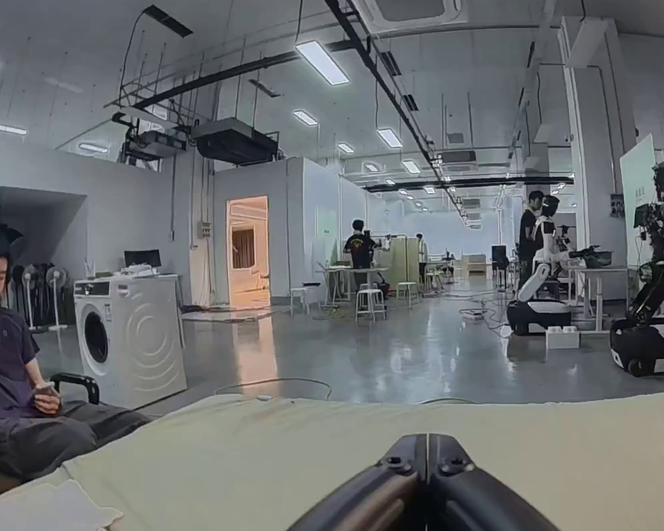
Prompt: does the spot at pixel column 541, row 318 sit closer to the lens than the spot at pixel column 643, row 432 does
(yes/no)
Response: No

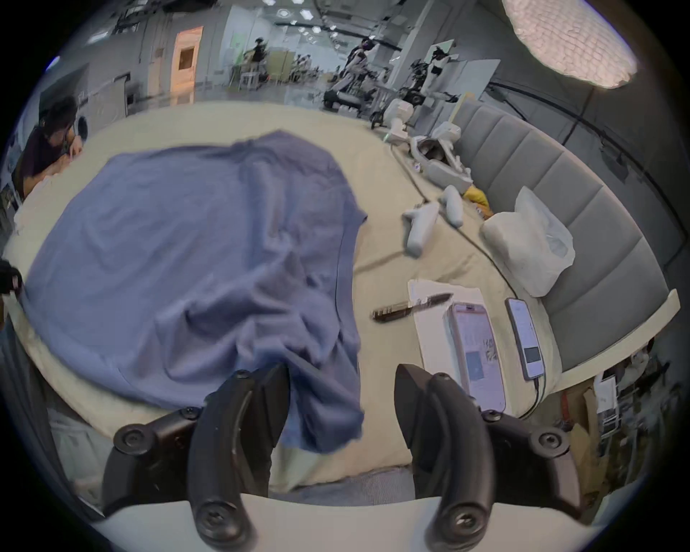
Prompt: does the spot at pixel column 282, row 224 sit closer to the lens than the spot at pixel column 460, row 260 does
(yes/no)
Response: Yes

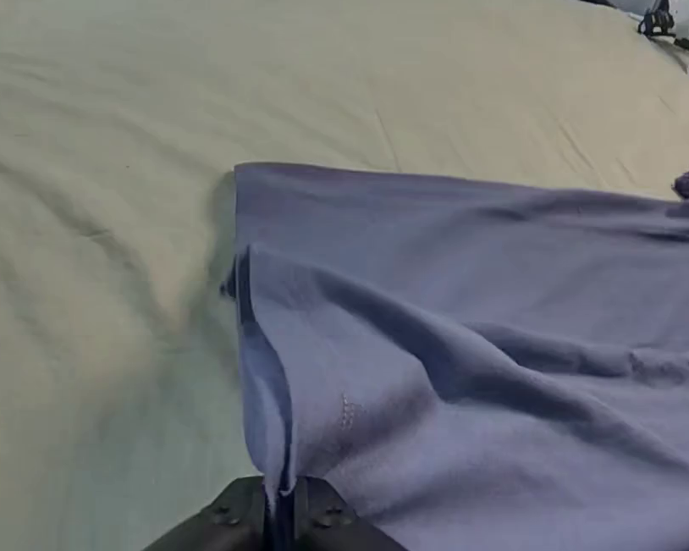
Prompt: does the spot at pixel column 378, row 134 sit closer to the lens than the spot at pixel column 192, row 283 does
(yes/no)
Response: No

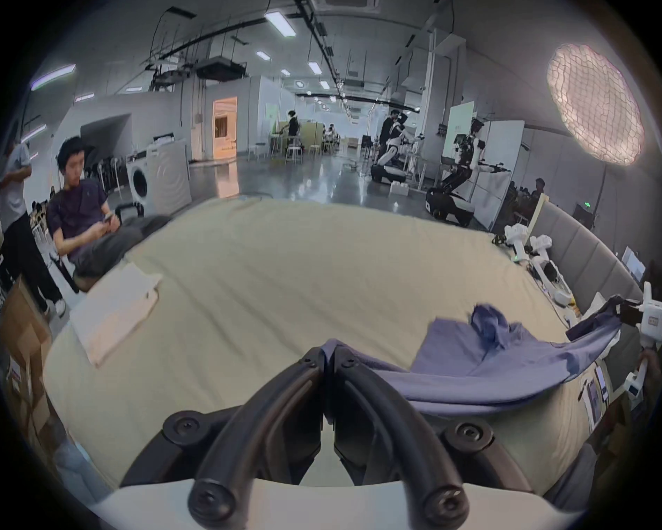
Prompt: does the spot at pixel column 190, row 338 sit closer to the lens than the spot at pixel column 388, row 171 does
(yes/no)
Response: Yes

